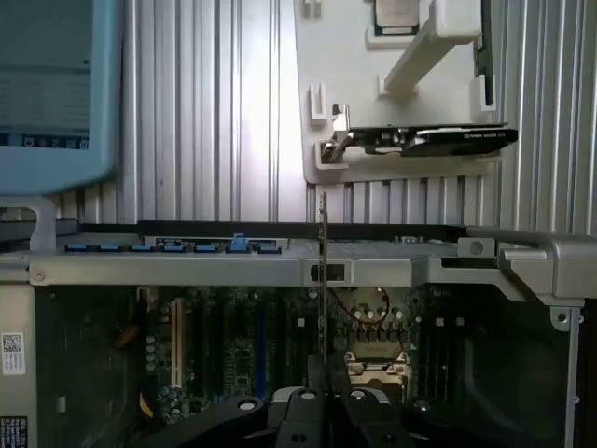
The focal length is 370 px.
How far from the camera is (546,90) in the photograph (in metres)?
0.384

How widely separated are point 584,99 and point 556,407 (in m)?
0.321

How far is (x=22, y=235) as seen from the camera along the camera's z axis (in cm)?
25.9

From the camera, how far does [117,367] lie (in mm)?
324

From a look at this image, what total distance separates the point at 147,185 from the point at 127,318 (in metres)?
0.133

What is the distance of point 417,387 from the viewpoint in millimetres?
378

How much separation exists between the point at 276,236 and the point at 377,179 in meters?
0.121

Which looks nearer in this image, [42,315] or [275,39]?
[42,315]

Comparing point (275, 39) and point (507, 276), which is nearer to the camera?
point (507, 276)

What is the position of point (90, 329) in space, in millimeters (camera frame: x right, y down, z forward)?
(-159, 78, 279)

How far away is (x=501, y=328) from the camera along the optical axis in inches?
12.50

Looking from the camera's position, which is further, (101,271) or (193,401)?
(193,401)

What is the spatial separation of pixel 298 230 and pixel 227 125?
0.129 meters

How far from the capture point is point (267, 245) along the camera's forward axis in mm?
263

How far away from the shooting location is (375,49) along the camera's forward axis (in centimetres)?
36.9

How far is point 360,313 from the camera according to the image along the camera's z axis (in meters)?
0.372

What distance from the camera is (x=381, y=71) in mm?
370

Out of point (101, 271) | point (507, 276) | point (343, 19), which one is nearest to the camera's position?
point (101, 271)

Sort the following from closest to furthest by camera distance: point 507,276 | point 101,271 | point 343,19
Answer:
1. point 101,271
2. point 507,276
3. point 343,19

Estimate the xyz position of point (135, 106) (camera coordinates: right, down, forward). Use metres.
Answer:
(-0.164, -0.123, 0.370)

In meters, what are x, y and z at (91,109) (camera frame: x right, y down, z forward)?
(-0.192, -0.111, 0.340)

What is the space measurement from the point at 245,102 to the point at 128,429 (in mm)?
341

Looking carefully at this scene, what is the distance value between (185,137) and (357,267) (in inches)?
9.66
